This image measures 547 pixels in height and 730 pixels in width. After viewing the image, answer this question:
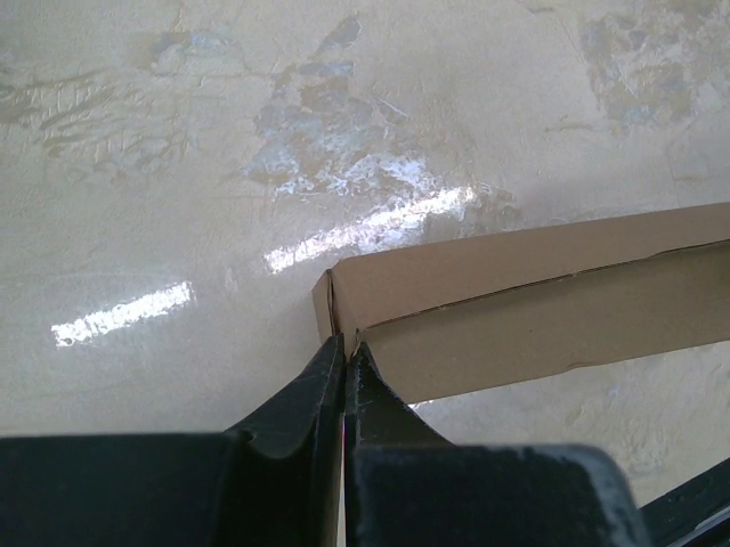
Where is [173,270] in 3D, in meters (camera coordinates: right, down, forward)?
(-0.104, -0.003, 0.232)

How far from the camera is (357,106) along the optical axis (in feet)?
0.84

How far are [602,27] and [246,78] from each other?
0.767 ft

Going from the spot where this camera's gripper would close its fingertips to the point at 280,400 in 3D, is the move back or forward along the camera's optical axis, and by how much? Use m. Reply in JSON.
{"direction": "back", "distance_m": 0.055}

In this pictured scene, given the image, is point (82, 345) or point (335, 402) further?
point (82, 345)

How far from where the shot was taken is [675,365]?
0.28m

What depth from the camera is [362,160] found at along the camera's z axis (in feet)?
0.84

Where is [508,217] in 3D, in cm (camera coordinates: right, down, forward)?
(8.2, -3.6, 26.8)

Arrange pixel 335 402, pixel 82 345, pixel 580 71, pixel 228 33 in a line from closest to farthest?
pixel 335 402 < pixel 82 345 < pixel 228 33 < pixel 580 71

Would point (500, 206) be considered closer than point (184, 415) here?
No

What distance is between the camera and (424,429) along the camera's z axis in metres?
0.08

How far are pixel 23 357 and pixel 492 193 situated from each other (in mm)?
265

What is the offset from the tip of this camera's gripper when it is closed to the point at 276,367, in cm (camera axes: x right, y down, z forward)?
(-4.3, 2.4, 8.9)

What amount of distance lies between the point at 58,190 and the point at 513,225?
250 millimetres

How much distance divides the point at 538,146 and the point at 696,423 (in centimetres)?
20.1

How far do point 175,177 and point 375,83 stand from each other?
12.6 cm

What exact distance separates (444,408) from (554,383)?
7.0cm

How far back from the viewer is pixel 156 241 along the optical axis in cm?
23.2

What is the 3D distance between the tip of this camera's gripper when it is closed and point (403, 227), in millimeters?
122

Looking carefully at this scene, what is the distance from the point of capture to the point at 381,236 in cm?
25.3

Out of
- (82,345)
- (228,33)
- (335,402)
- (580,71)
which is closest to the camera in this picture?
(335,402)

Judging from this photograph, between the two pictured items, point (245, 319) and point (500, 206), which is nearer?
point (245, 319)

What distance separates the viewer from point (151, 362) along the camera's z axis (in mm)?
226

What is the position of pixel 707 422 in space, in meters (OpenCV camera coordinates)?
(0.214, 0.092, 0.280)

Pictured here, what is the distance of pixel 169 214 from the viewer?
234 mm

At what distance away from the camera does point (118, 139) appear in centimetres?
23.3

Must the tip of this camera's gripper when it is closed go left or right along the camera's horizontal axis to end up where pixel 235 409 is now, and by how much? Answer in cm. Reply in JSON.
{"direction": "left", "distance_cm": 6.3}
